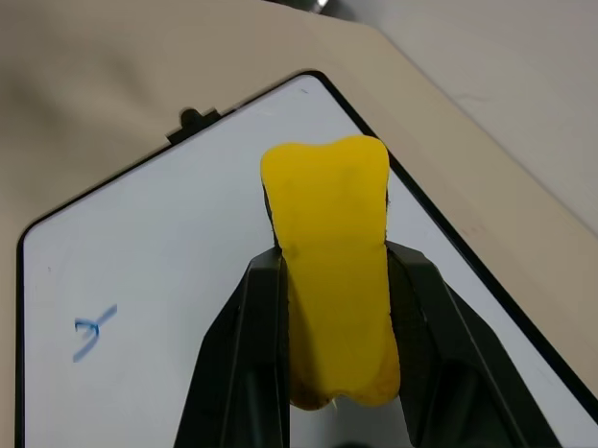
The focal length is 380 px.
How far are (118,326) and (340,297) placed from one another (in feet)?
0.440

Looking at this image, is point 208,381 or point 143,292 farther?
point 143,292

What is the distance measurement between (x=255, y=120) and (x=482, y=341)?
17.7 cm

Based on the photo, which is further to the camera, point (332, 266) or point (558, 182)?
point (558, 182)

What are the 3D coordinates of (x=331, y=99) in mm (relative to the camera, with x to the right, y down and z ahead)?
(18, -68, 206)

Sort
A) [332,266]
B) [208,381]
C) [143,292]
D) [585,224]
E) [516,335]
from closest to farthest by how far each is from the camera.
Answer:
[208,381] → [332,266] → [516,335] → [143,292] → [585,224]

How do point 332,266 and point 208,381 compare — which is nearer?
point 208,381

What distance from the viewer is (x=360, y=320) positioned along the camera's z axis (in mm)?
87

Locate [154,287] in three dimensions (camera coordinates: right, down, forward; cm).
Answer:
(-7.0, 3.1, 18.3)

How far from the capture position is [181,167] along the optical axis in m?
0.213

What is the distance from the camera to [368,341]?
0.281ft

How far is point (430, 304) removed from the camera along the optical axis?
0.073 meters

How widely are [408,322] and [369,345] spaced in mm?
12

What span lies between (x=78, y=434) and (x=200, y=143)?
15.3 cm

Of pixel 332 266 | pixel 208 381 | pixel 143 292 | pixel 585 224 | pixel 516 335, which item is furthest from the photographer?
pixel 585 224

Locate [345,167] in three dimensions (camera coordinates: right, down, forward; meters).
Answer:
(0.012, -0.015, 0.100)

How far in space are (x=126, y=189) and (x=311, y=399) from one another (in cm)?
17.6

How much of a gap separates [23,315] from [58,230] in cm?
4.9

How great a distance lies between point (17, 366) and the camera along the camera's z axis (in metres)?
0.181

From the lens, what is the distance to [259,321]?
0.230 feet

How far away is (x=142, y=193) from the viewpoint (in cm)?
21.2

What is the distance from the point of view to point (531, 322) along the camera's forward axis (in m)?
0.137

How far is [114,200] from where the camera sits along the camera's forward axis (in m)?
0.215
